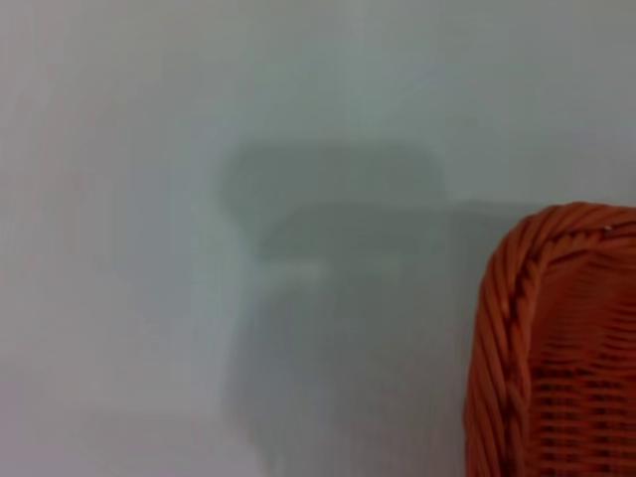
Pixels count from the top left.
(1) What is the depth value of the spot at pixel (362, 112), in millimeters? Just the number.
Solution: 283
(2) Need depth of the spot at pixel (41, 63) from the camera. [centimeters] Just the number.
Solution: 28.0
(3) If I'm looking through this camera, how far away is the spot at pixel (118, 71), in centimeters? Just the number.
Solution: 27.9
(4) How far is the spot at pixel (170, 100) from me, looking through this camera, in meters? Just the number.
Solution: 0.278
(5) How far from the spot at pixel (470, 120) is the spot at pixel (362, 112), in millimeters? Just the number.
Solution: 51
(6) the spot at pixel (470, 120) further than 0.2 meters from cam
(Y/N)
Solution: Y.
